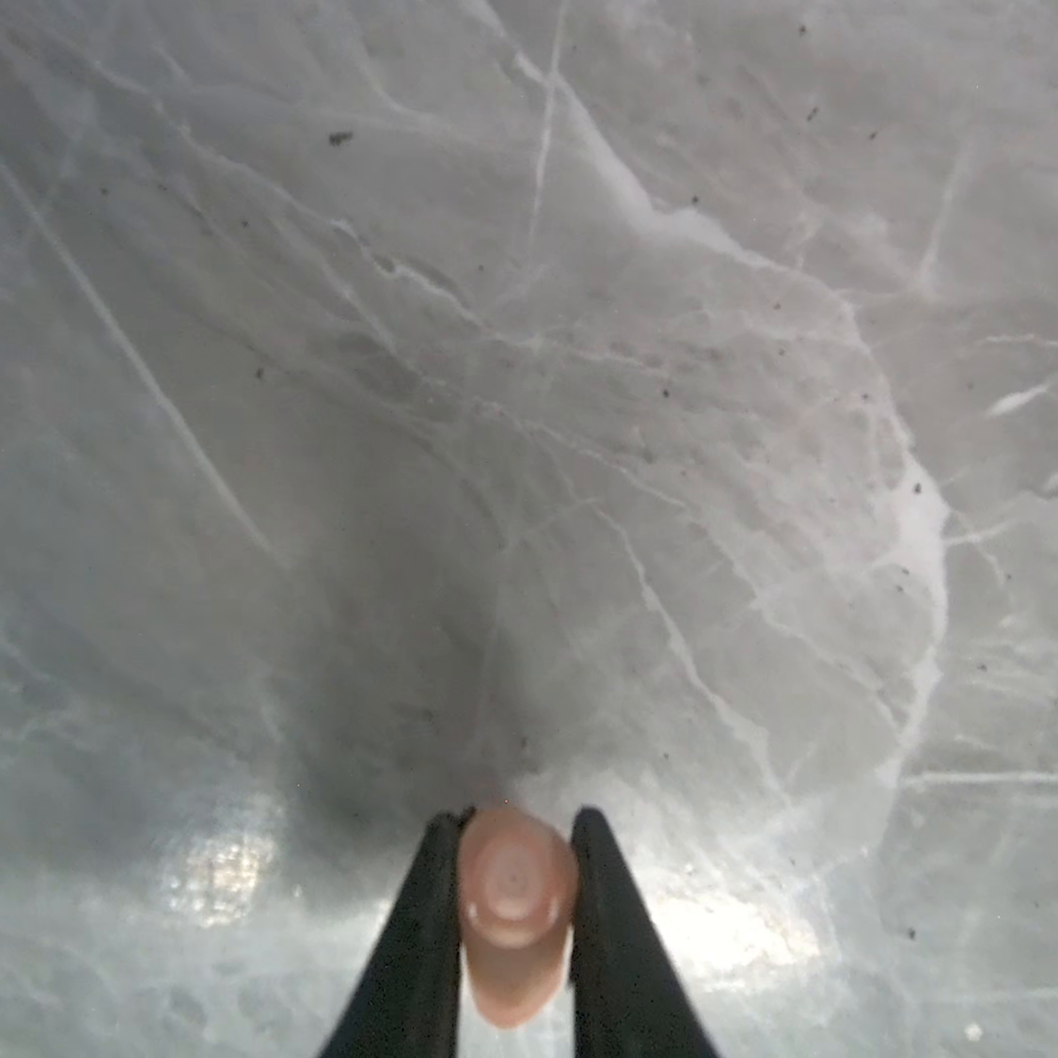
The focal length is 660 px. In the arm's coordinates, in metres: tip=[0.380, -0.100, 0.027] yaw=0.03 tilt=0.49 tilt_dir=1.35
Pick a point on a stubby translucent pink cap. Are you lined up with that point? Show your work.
Stubby translucent pink cap: at (512, 897)
Spot straight below the gripper: (528, 844)
Error right in the picture ≈ -0.004 m
Error up in the picture ≈ 0.001 m
Picture right, in the arm's axes = (cos(yaw), sin(yaw)) = (cos(0.03), sin(0.03)) = (1.000, 0.030)
Picture up, in the arm's axes = (-sin(yaw), cos(yaw)) = (-0.030, 1.000)
Move = error right × picture right + error up × picture up = -0.004 × (1.000, 0.030) + 0.001 × (-0.030, 1.000) = (-0.004, 0.001) m
Goal = tip + move = (0.380, -0.100) + (-0.004, 0.001) = (0.376, -0.099) m
Distance to move = √((-0.004)² + 0.001²) = 0.004 m
Lined up (within 0.02 m)? 0.004 < 0.02, so yes
